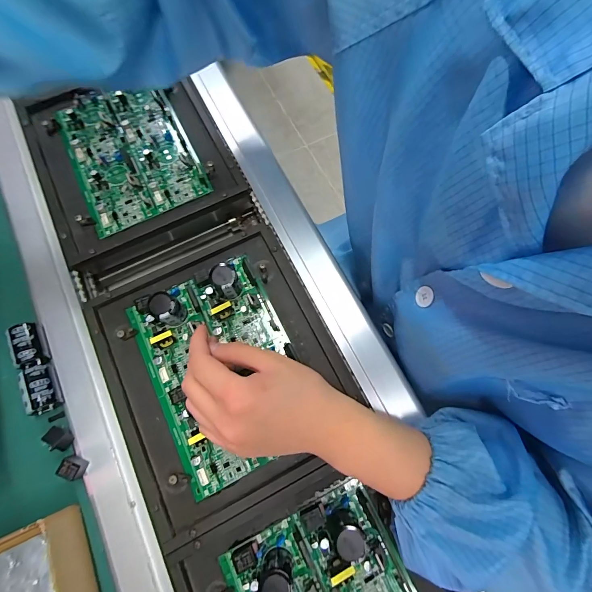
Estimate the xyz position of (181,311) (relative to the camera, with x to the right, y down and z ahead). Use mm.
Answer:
(-132, 18, 373)

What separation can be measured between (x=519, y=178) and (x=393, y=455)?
8.03 inches

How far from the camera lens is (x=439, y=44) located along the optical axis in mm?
185

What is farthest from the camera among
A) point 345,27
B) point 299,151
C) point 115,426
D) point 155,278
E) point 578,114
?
point 299,151

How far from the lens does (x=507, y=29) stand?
0.150 meters

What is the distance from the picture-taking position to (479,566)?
0.233 m

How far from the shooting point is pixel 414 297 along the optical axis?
12.65 inches

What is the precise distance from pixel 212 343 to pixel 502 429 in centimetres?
26.4

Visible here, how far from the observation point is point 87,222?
1.315ft

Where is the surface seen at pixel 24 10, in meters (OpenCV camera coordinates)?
(-0.200, -0.211, 0.239)

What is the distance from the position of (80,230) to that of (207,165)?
17.7cm

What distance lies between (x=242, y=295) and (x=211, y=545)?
0.815 feet

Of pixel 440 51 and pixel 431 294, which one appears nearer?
pixel 440 51

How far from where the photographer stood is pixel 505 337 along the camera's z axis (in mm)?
219

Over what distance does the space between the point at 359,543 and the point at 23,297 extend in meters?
0.470

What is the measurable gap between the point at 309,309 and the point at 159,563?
27.9 cm

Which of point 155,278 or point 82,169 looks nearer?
point 155,278

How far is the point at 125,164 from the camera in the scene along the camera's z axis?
427 millimetres

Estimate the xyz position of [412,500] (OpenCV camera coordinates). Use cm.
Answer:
(8.9, 15.7, 24.9)

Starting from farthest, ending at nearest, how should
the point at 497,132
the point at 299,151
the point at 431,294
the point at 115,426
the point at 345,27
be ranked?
the point at 299,151
the point at 115,426
the point at 431,294
the point at 345,27
the point at 497,132

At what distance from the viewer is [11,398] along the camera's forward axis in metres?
0.353

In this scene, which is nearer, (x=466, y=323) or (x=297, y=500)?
(x=466, y=323)

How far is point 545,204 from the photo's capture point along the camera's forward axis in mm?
148
